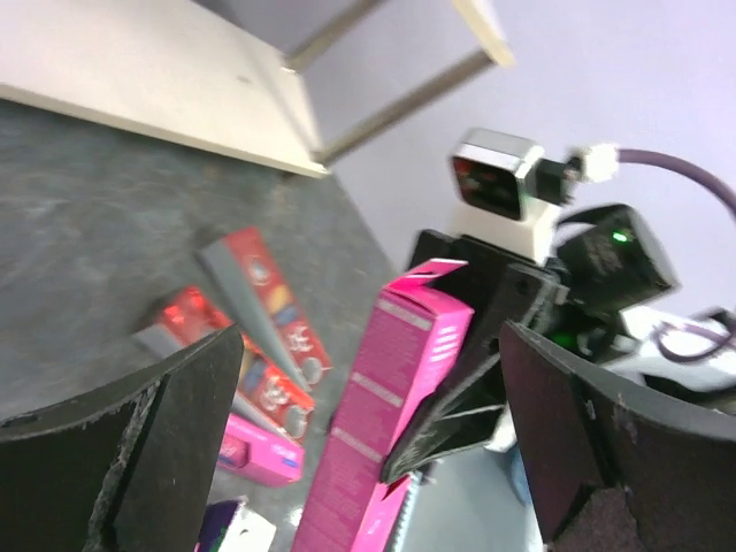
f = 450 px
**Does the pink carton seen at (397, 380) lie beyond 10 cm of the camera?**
yes

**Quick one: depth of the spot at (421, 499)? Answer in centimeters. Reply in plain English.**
The camera is separated from the spot at (421, 499) by 66.9 cm.

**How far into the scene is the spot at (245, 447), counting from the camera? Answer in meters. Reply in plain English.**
The depth of the spot at (245, 447) is 0.418 m.

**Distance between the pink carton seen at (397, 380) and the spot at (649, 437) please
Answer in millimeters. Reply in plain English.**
As the crow flies, the pink carton seen at (397, 380) to the spot at (649, 437) is 135 mm.

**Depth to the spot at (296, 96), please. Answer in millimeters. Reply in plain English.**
Relative to the camera, the spot at (296, 96) sits at a depth of 651 mm.

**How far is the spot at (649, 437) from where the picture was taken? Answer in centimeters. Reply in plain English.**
In this image, the depth of the spot at (649, 437) is roughly 6.8 cm.

